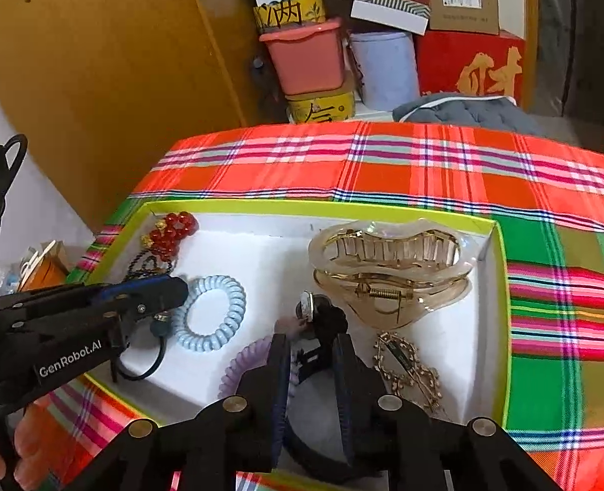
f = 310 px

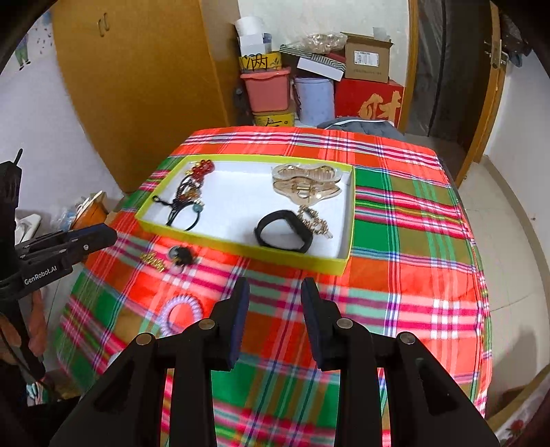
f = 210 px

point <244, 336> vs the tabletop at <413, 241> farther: the tabletop at <413, 241>
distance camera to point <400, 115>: 0.92 m
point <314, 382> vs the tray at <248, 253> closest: point <314, 382>
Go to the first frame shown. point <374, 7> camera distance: 0.63 m
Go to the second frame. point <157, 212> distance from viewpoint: 0.29 m
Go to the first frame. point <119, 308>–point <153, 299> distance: 0.03 m
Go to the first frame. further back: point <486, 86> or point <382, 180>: point <486, 86>
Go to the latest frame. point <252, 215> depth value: 0.27 m
